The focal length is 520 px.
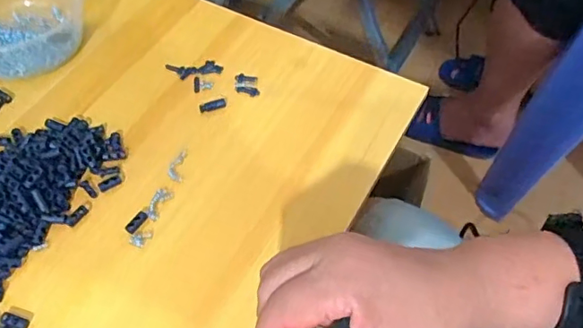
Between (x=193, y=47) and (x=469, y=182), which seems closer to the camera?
(x=193, y=47)

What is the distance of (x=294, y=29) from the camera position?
1309mm

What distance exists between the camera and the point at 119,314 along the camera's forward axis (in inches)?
13.66

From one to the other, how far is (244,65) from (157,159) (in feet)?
0.406

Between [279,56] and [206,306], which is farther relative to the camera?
[279,56]

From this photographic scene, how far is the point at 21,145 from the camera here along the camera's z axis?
0.408m

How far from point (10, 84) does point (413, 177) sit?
1.809 ft

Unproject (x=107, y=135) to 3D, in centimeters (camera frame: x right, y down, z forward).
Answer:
(-15.2, -2.3, 42.5)

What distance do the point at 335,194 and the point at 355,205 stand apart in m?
0.019

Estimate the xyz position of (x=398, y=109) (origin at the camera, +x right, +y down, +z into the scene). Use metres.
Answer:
(0.091, -0.046, 0.463)

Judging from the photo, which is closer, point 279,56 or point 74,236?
point 74,236

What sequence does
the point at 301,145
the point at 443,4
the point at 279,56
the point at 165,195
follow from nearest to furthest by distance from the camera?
the point at 165,195 < the point at 301,145 < the point at 279,56 < the point at 443,4

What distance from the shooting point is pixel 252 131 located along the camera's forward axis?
447 mm

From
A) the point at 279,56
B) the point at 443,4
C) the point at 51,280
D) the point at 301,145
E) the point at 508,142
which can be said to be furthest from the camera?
the point at 443,4

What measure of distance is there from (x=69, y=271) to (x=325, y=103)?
0.833 feet

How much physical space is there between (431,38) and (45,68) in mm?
947

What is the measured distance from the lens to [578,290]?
0.266 m

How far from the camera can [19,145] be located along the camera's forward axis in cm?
40.9

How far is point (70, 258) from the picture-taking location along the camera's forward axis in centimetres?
36.6

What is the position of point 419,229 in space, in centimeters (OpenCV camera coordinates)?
(10.9, 5.7, 45.9)

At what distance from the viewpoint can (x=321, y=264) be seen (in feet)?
0.851

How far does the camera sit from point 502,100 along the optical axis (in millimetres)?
972

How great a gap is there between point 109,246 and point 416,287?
0.740ft
